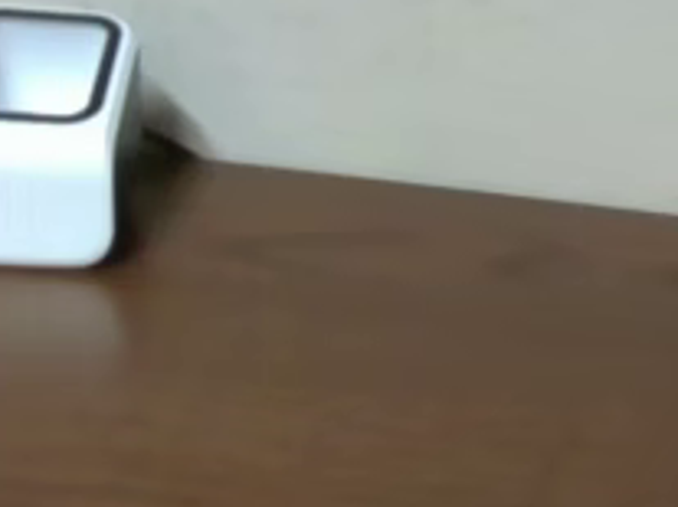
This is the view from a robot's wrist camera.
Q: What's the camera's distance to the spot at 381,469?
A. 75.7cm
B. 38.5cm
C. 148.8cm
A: B
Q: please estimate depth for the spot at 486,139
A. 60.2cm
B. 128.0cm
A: A
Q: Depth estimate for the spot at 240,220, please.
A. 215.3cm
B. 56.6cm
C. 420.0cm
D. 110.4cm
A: B
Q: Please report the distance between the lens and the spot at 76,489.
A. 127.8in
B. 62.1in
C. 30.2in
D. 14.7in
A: D
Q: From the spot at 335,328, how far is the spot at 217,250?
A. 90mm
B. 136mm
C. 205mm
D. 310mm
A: A
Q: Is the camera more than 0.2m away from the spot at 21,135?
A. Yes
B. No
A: A
